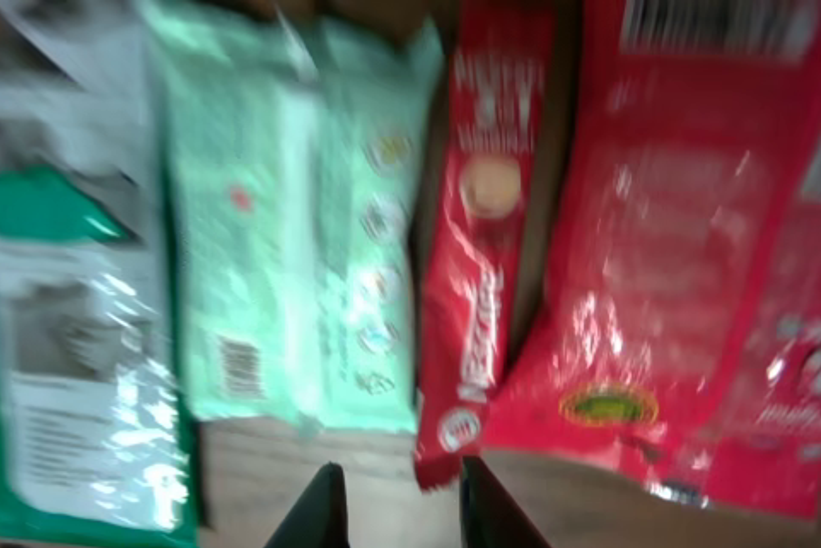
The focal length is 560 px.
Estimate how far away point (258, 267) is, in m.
0.165
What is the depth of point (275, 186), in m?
0.156
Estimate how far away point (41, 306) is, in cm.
18.5
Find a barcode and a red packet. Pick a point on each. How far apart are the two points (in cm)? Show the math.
Barcode: pixel (685, 26), depth: about 13.7 cm
Red packet: pixel (506, 33), depth: about 15.3 cm
Gap in the image plane: about 4.2 cm
Depth gap = 15.3 - 13.7 = 1.6 cm
Straight-line distance = sqrt(gap in the image plane^2 + depth gap^2) = sqrt(4.2^2 + 1.6^2) = 4.5 cm
